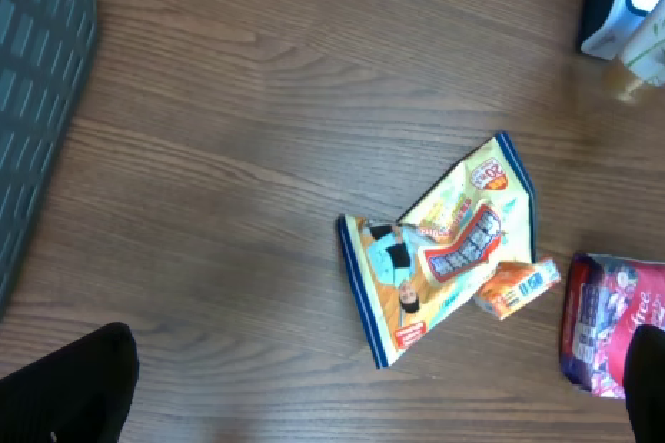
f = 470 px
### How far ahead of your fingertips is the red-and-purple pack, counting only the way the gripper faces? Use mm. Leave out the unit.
281

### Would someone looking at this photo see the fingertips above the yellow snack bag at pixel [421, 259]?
no

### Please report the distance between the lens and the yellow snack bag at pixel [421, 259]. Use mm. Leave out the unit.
420

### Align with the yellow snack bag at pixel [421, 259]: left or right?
right

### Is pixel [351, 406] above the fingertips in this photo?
no

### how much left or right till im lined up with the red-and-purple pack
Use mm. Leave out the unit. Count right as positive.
+241

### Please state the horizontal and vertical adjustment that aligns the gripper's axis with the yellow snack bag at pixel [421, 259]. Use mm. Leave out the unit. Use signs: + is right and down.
(+42, +171)

